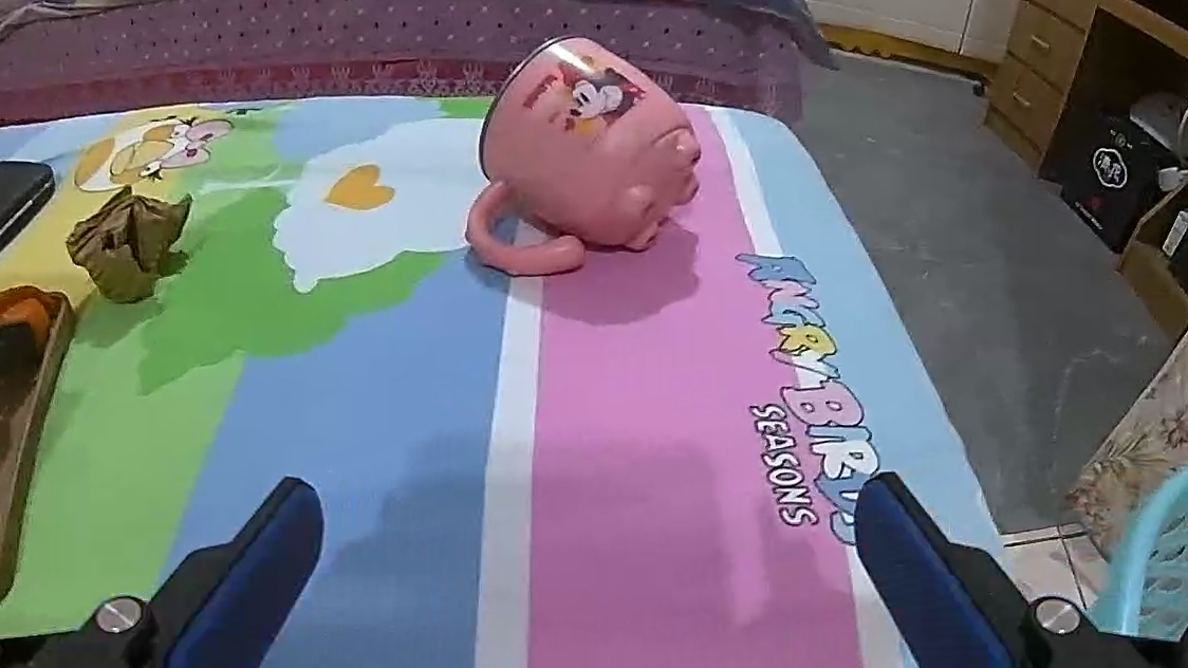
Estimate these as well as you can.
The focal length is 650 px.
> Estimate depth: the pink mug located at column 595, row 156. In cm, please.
around 24.5 cm
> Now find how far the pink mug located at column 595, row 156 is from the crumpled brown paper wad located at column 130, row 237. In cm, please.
around 19.6 cm
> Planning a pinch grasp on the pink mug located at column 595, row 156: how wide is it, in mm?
around 100 mm
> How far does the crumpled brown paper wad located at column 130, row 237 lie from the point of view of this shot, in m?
around 0.223 m
